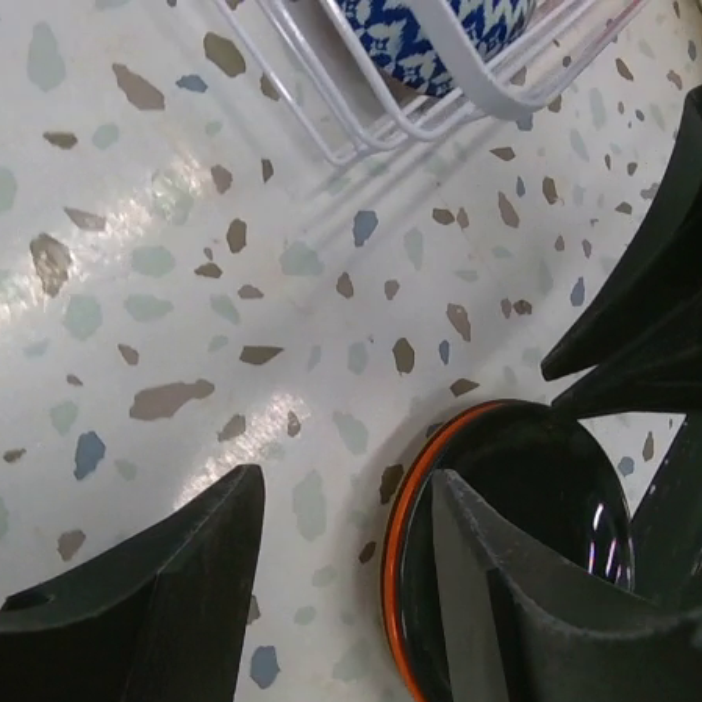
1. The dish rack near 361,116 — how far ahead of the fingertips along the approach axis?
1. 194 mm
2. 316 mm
1
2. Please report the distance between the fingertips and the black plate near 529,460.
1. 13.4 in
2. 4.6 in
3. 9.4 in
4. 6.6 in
4
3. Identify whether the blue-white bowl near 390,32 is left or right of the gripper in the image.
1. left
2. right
2
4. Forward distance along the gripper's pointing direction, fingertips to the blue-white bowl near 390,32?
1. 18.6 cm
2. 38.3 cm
1
